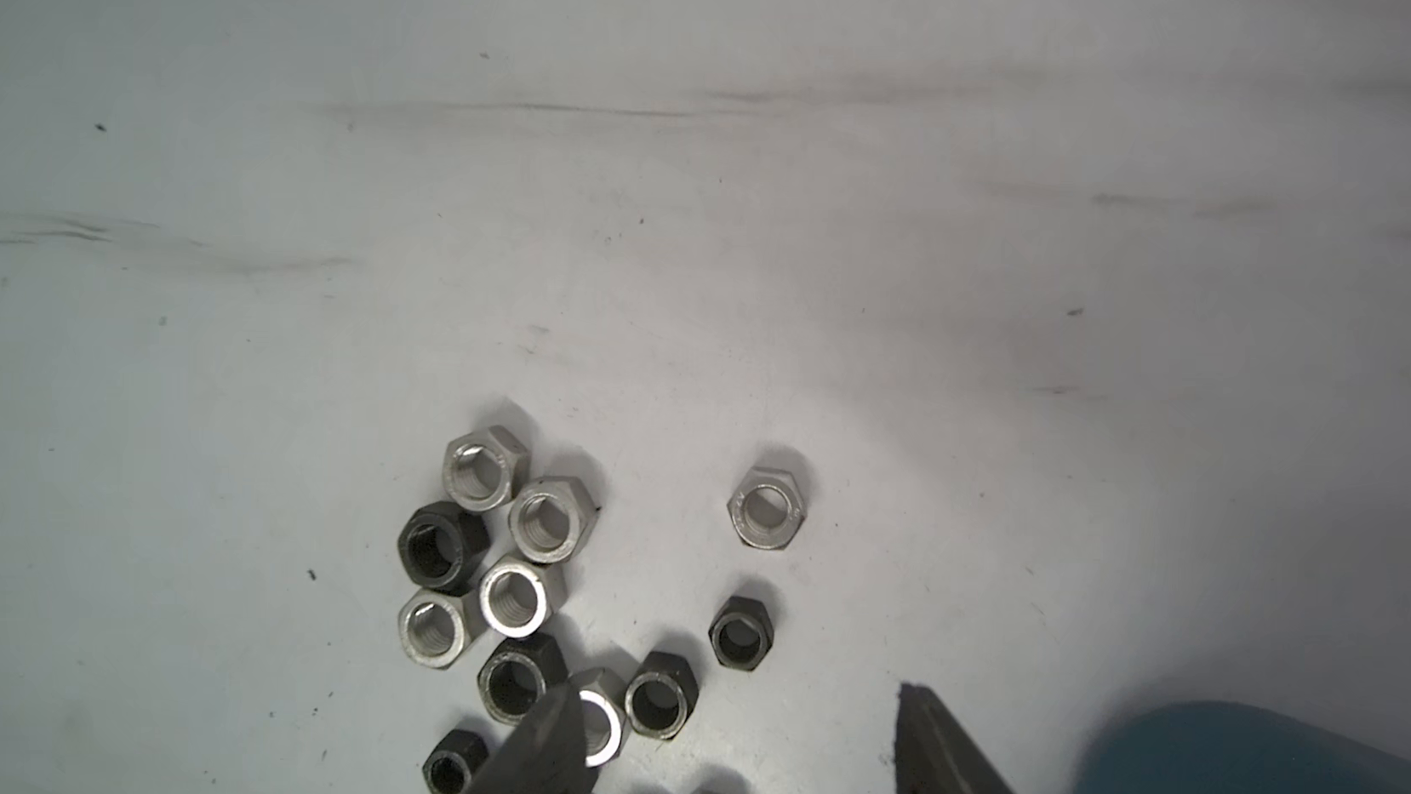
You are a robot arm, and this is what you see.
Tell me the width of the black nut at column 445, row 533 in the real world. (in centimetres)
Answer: ~2.5 cm
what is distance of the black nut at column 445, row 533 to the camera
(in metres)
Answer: ~0.188 m
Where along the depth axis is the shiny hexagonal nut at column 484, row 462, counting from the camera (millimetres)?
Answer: ~187 mm
